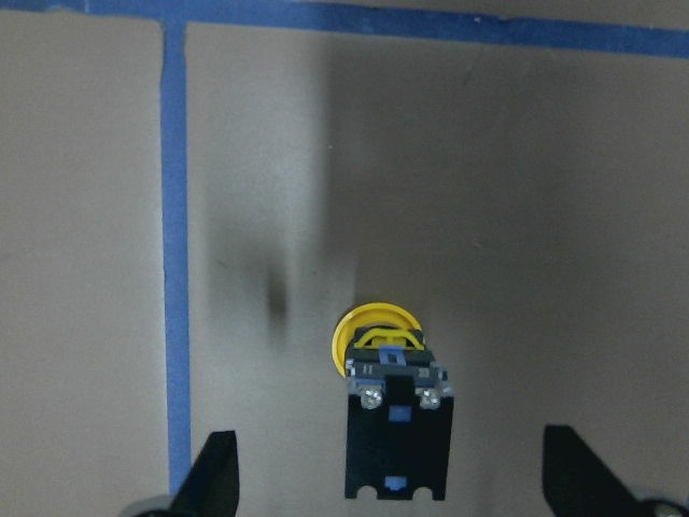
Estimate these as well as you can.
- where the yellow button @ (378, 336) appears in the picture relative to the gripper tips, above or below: Above.
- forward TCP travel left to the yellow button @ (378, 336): 3 centimeters.
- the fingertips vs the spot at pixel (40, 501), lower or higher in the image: Higher.
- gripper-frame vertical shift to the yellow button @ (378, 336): 3 centimeters up.
